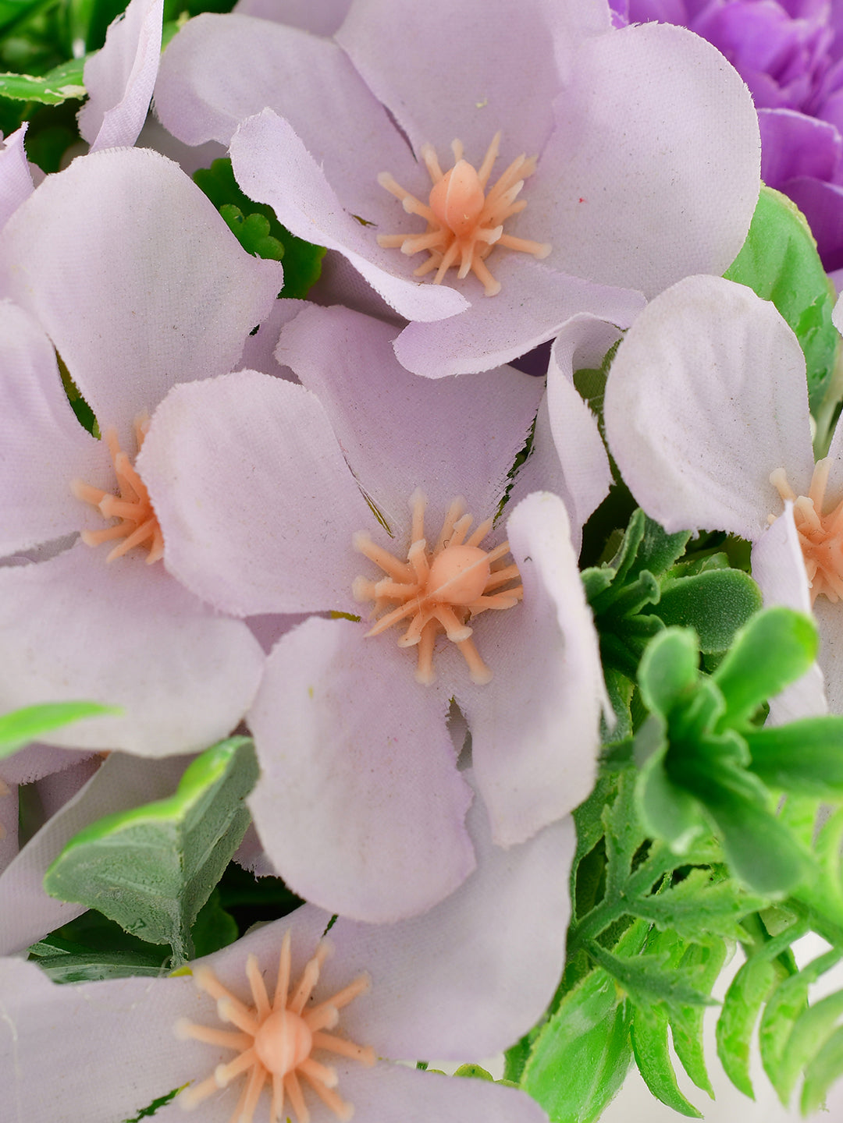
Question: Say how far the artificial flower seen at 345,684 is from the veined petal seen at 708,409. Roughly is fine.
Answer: 0.04 metres.

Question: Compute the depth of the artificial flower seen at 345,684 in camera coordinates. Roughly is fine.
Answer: 0.13 metres.

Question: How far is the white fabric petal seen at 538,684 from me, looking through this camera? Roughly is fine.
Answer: 0.12 metres.

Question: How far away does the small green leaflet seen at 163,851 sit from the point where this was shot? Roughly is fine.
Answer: 0.13 metres.

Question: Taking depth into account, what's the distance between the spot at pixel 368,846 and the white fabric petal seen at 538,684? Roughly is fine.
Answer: 0.02 metres.

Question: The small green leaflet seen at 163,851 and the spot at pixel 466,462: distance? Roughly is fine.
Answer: 0.04 metres.

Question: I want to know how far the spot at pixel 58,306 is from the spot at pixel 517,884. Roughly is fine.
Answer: 0.06 metres.

